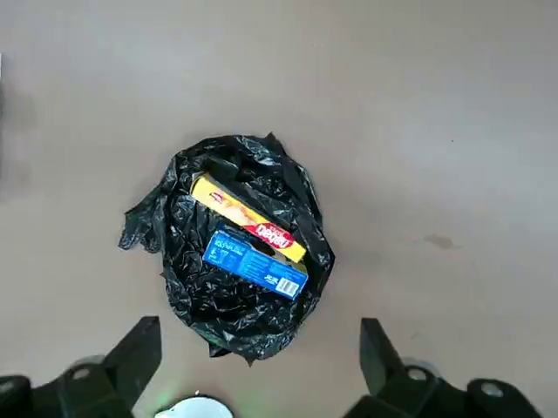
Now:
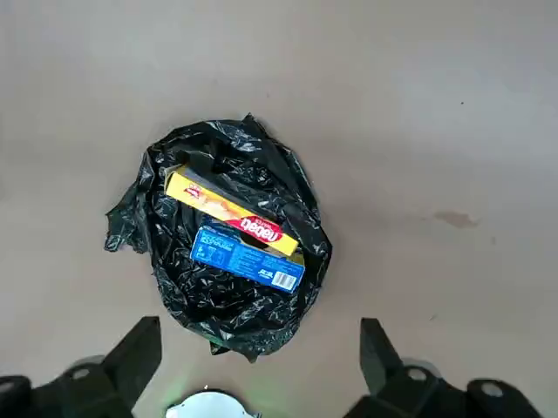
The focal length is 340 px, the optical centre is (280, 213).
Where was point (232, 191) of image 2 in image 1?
[251, 199]
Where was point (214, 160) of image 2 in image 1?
[237, 170]
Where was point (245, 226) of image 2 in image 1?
[260, 232]
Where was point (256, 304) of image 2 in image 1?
[258, 309]
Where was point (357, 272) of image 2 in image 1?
[352, 285]
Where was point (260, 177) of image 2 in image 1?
[276, 189]
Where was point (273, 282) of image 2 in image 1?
[277, 288]
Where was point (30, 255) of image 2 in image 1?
[43, 247]
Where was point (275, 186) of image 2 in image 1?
[291, 198]
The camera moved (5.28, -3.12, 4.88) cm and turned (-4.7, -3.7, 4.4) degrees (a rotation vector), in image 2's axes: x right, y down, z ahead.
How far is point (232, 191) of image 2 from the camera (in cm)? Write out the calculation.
Match in image 1: (251, 199)
Lens distortion: small
Corrected for the turn = (251, 199) rotated by (4.7, 3.7, -4.4) degrees = (271, 172)
Shift in x = 271 - 232 = 39 px
Pixels from centre = 271 - 280 = -9 px
Depth = (focal length * move right - pixels from centre * move ahead) / shift = (340 * 5.28 - (-9) * 4.88) / 39 = (1795.2 - (-43.92)) / 39 = 1839.12 / 39 = 47.2 cm
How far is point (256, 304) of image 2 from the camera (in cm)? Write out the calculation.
Match in image 1: (258, 309)
Lens distortion: small
Corrected for the turn = (258, 309) rotated by (4.7, 3.7, -4.4) degrees = (286, 280)
Shift in x = 286 - 256 = 30 px
Pixels from centre = 286 - 280 = 6 px
Depth = (focal length * move right - pixels from centre * move ahead) / shift = (340 * 5.28 - 6 * 4.88) / 30 = (1795.2 - 29.28) / 30 = 1765.92 / 30 = 58.9 cm
